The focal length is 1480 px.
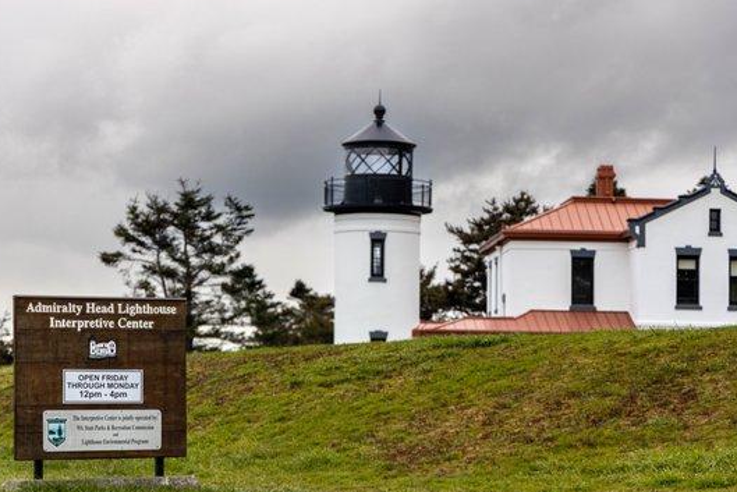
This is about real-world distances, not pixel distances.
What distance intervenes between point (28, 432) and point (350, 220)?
2945cm

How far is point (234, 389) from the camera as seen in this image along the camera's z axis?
33179 mm

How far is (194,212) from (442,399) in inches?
1561

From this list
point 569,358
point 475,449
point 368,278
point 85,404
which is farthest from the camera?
point 368,278

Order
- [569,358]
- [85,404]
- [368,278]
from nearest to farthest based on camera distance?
[85,404] < [569,358] < [368,278]

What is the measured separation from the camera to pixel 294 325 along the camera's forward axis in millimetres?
78552

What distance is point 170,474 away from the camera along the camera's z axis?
24051 millimetres

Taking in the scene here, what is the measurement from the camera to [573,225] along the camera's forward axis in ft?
153

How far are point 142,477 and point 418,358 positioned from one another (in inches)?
515

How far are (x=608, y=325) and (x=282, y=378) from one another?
14799 millimetres

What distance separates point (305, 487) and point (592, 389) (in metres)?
7.16

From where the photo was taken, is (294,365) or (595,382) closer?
(595,382)

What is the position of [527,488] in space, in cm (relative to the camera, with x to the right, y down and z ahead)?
(220, 336, 2053)

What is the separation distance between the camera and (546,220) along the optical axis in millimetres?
46921

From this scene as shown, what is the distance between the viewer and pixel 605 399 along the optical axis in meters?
25.9

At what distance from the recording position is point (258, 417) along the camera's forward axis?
29.7m

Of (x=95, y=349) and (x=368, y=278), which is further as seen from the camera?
(x=368, y=278)

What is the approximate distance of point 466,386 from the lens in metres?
29.0

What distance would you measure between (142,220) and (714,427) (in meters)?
45.3

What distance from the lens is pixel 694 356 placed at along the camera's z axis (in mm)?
27836

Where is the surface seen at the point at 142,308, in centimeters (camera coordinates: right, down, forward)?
(-305, 85, 2005)

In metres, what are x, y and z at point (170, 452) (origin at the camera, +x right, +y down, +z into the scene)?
(-2.69, 2.80, 20.16)

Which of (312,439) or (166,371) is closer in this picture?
(166,371)
